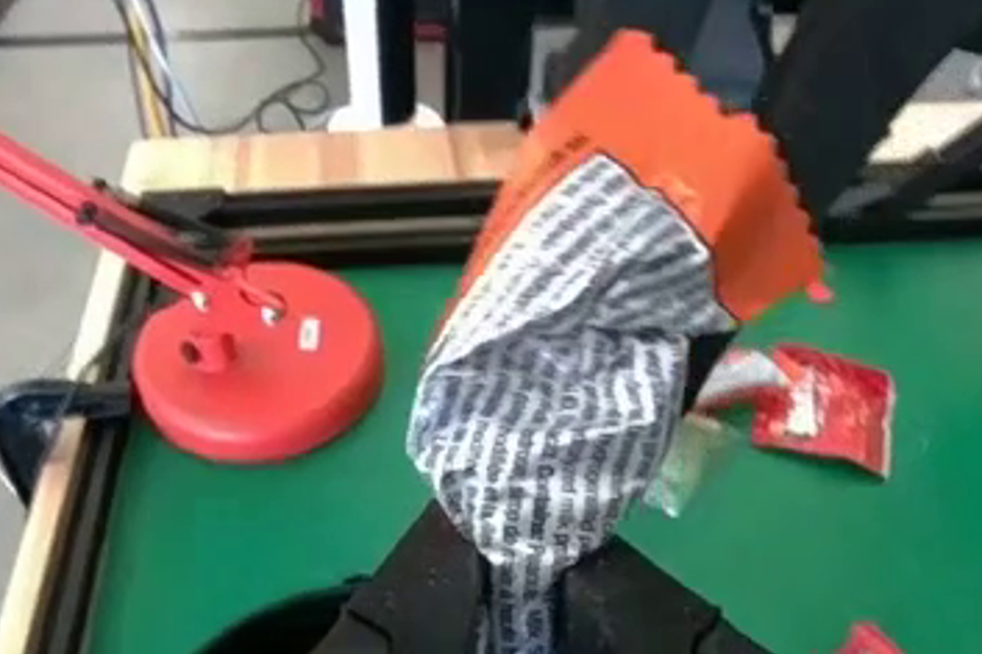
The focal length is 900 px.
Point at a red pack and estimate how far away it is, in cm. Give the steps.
Pixel: (827, 416)
Opposite edges: (768, 393), (887, 422)
Size in pixels = sqrt((887 - 768)^2 + (422 - 393)^2) = 122 px
Physical size ≈ 6.8 cm
Distance from the camera = focal length * physical size / size in pixels = 900 * 6.8 / 122 = 50.2 cm
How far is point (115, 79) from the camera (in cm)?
254.5
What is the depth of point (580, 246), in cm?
8.8
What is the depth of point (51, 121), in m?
2.404
